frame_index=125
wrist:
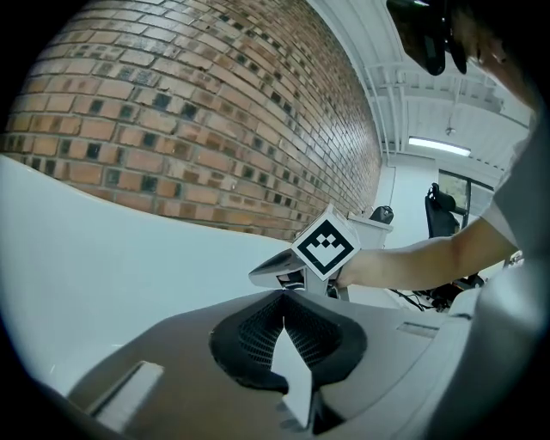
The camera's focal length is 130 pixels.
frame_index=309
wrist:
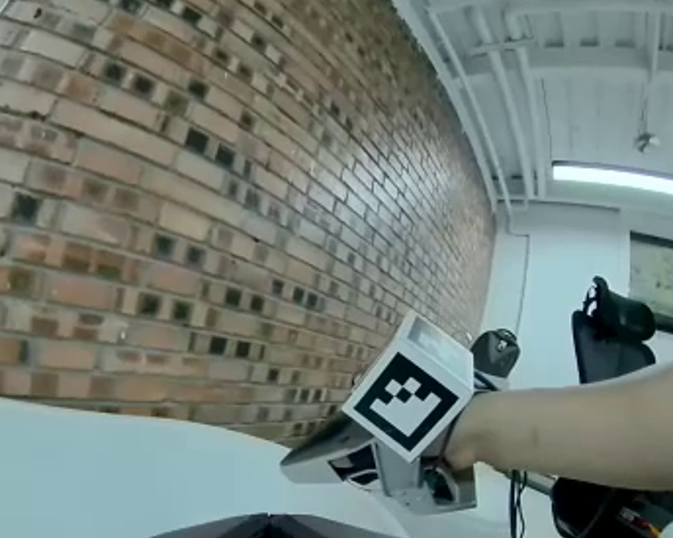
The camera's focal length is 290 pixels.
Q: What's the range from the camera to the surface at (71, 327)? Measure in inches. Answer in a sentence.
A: It's 14.5 inches away.
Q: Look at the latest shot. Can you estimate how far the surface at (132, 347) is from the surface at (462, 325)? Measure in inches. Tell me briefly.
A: About 92.8 inches.
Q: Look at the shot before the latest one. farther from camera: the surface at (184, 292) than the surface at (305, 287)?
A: yes
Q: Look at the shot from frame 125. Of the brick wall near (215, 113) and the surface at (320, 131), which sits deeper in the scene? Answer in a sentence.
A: I'd go with the surface at (320, 131).
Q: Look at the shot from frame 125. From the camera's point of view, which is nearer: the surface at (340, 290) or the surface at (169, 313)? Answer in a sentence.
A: Pretty sure it's the surface at (340, 290).
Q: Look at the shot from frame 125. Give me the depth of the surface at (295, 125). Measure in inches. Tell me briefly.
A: About 21.0 inches.
